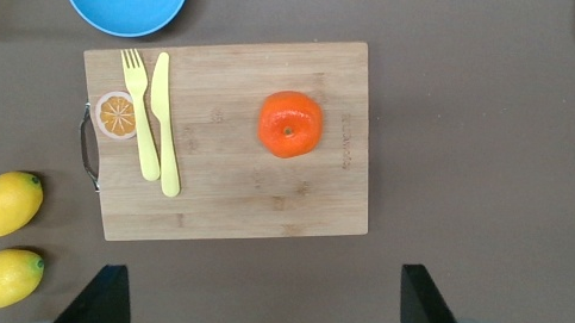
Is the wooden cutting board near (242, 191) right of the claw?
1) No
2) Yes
1
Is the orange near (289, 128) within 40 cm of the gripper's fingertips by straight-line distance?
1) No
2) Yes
2
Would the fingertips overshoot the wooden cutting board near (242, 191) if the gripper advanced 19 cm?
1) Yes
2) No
2
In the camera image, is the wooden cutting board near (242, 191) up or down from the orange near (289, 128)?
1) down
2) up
1
